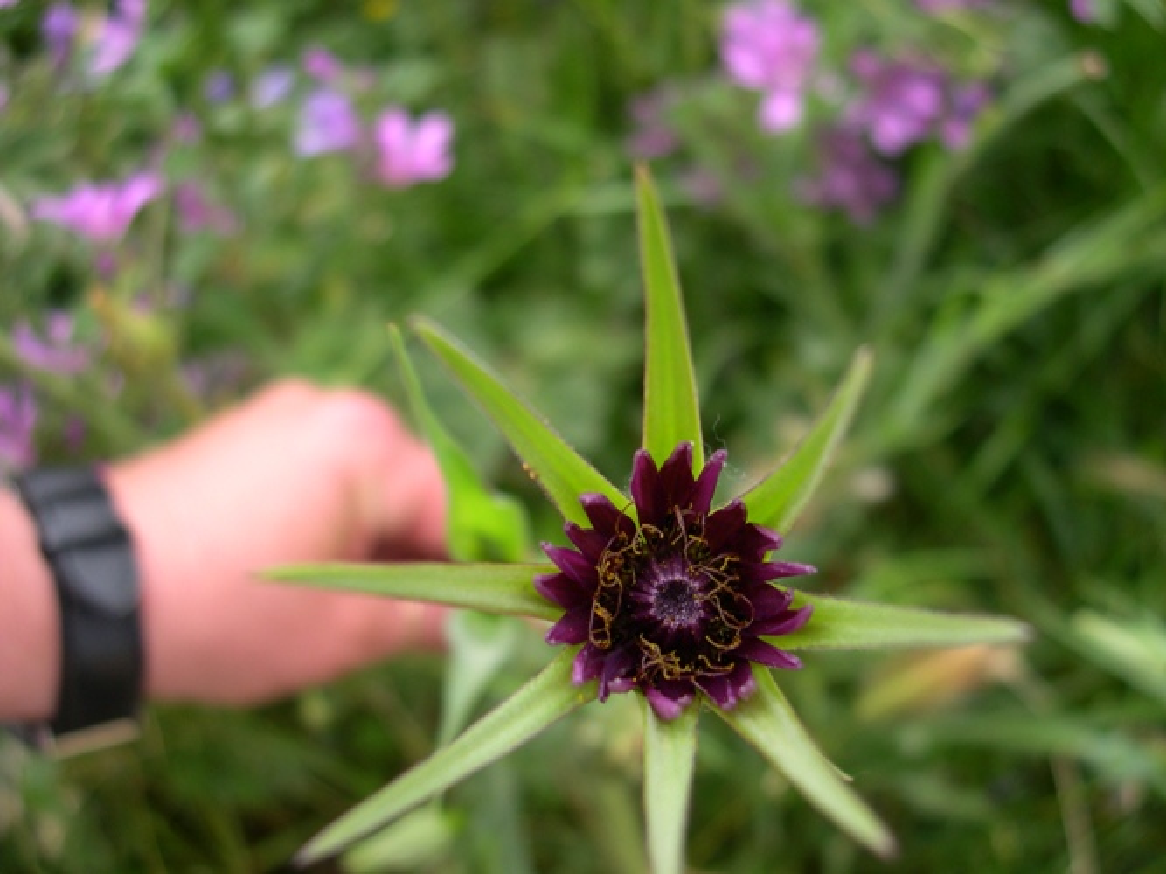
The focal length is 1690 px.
Euclidean distance the dark purple petal at column 647, row 490 to the pointed green sepal at column 665, row 338 - 2.1 centimeters.
measured depth of the watch - 35.3 centimeters.
z offset the blurred purple flower at column 100, row 207 from the purple flower at column 672, row 589 - 14.7 centimeters.
farther item, the dark purple petal at column 647, row 490 vs the surface at column 48, row 558 - The surface at column 48, row 558.
